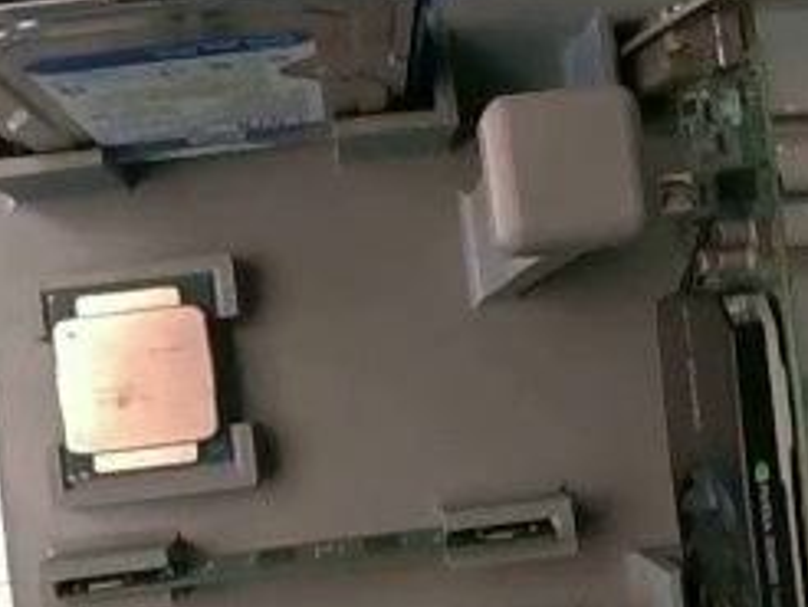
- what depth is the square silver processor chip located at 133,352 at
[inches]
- About 14.0 in.
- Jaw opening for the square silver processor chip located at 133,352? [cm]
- About 4.2 cm.
